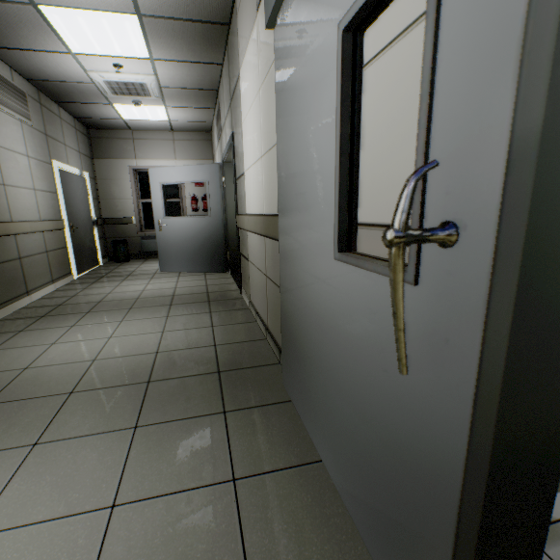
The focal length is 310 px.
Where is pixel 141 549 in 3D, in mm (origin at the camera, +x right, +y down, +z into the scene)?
(-499, 968, 1076)

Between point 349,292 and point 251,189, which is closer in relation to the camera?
point 349,292

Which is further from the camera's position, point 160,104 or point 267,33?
point 160,104

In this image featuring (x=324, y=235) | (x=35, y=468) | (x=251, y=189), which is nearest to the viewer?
(x=324, y=235)

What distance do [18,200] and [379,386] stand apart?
543 cm

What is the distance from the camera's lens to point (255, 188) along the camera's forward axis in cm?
292

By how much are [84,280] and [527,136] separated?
6.67 metres

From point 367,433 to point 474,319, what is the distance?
2.00 ft

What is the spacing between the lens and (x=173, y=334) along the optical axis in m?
3.04

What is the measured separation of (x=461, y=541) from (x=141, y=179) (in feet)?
30.4

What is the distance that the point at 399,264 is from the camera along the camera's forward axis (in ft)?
1.95

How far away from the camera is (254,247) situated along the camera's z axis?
3219 millimetres

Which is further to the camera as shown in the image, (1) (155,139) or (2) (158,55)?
(1) (155,139)

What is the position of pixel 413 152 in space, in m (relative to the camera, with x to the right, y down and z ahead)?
(0.35, -0.33, 0.82)

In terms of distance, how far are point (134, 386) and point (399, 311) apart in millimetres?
2078

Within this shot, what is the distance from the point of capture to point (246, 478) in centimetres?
137

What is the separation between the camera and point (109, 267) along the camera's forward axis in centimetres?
722

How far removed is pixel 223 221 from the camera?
19.2ft

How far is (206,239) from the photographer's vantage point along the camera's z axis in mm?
5957

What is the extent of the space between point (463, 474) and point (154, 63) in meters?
5.64

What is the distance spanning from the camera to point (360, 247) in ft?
3.69

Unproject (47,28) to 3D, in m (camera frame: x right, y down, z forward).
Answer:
(-2.67, -2.89, 3.51)

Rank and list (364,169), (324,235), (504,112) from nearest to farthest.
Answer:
(504,112) < (364,169) < (324,235)
